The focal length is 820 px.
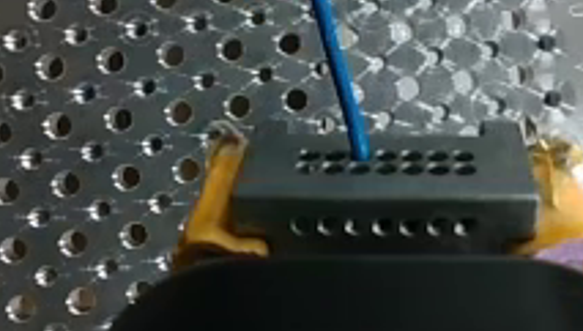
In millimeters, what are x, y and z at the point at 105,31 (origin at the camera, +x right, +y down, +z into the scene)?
(-62, -45, 284)

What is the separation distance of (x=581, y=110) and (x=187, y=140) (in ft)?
0.451

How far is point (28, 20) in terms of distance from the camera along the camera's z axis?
0.934 ft

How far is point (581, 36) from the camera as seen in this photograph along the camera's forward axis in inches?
10.91

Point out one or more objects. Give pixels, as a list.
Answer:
- dark connector (376, 187)

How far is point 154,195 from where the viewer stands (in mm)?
287

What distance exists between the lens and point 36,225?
290mm

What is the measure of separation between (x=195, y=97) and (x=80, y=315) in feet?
0.274

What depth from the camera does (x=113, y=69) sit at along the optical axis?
0.289 m

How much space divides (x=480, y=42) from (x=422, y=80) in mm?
24

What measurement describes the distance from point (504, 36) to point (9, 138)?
0.172 m

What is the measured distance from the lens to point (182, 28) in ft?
0.927

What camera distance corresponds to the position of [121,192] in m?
0.287

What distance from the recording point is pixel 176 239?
288mm

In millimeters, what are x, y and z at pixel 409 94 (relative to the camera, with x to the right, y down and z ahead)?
(41, -25, 280)
